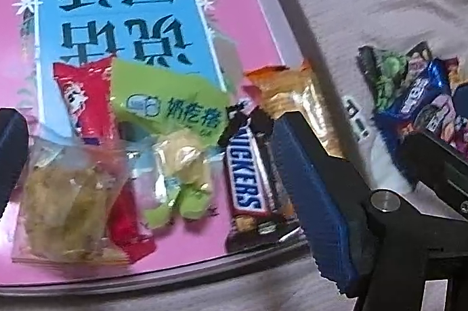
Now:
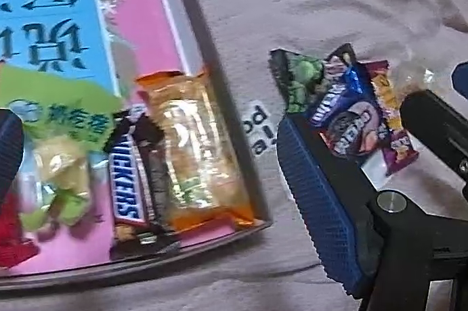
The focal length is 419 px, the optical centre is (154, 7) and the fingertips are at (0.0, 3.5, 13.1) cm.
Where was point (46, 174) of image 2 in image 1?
[170, 168]
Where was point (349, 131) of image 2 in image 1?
[431, 123]
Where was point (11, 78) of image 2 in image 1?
[125, 72]
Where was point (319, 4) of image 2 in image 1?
[396, 4]
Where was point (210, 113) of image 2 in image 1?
[318, 105]
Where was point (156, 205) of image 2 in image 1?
[277, 195]
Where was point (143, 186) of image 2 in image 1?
[263, 177]
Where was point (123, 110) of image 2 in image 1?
[235, 104]
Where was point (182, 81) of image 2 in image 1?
[289, 75]
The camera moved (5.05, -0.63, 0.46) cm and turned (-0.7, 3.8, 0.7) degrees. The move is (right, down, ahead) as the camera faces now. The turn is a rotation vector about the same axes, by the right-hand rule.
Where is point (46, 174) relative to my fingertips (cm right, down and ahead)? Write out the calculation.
Same point in image 1: (170, 168)
Lens distortion: too large to triangulate
Depth by eye ≈ 19.6 cm
Right of the camera ≈ -5.5 cm
Down from the camera ≈ 8.5 cm
From the fingertips = (right, down, depth) − fingertips = (-5.5, 8.5, 19.6) − (0.0, 3.5, 13.1) = (-5.5, 5.0, 6.5) cm
Between the fingers? no
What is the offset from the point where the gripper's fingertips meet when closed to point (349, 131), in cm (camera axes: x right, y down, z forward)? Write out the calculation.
Same point in image 1: (431, 123)
Lens distortion: too large to triangulate
Depth by eye ≈ 25.1 cm
Right of the camera ≈ 13.1 cm
Down from the camera ≈ 8.3 cm
From the fingertips = (right, down, depth) − fingertips = (13.1, 8.3, 25.1) − (0.0, 3.5, 13.1) = (13.1, 4.8, 12.0) cm
Between the fingers? no
